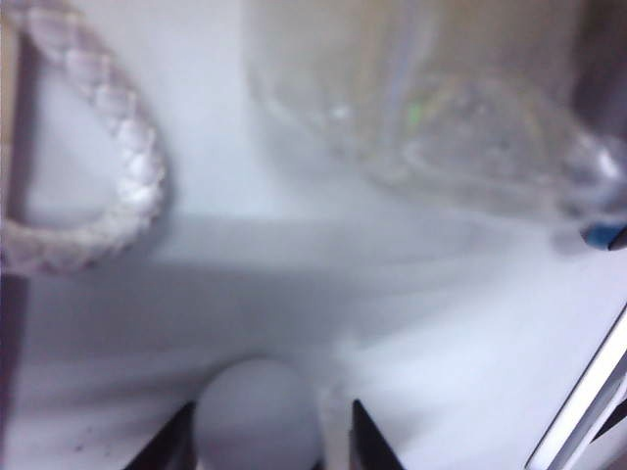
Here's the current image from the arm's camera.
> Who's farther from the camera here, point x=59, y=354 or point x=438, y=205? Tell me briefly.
The more distant is point x=438, y=205.
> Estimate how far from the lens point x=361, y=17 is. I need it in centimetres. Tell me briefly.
Point x=361, y=17 sits about 8.0cm away.
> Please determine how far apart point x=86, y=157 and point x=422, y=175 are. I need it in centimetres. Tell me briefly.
About 7.1cm apart.
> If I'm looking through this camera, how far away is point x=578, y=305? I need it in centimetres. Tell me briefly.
Depth: 17.5cm.
